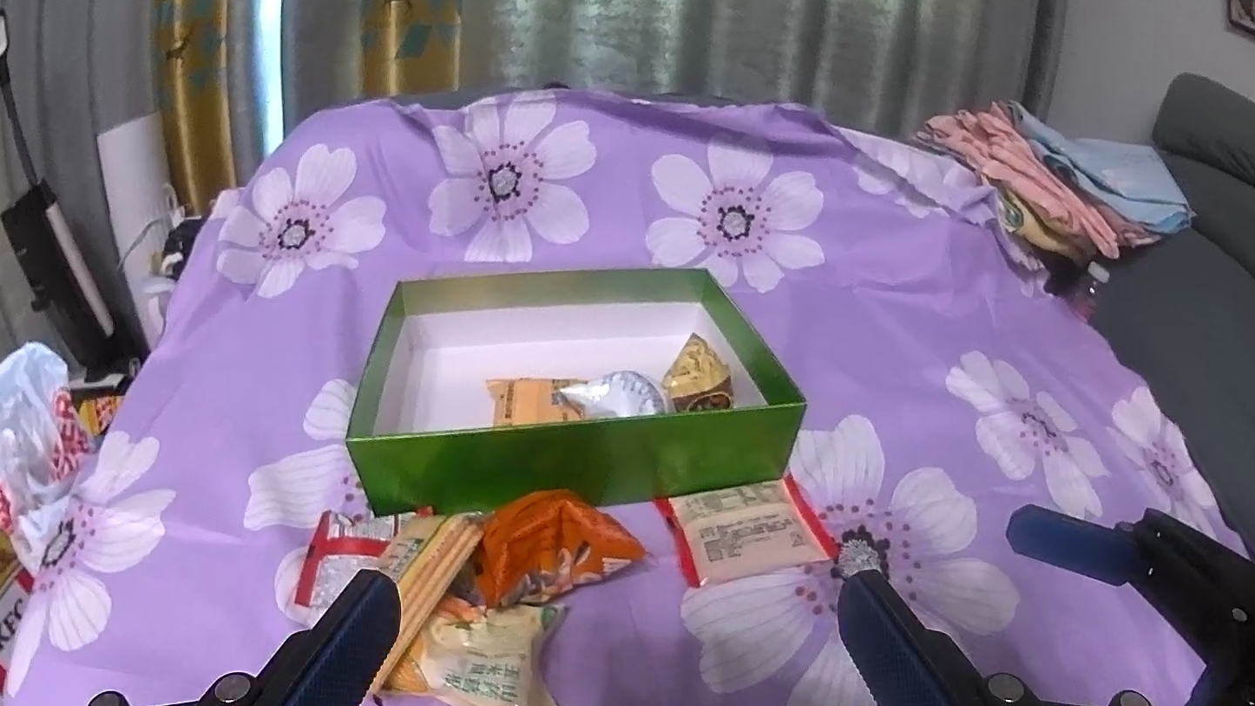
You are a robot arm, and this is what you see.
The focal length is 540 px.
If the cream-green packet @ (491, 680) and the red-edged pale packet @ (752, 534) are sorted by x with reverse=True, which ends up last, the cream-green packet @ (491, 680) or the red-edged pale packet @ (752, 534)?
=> the cream-green packet
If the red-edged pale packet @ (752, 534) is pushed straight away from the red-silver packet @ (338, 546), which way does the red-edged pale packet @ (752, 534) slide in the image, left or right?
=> right
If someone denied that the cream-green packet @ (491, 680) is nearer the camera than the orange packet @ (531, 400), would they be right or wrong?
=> wrong
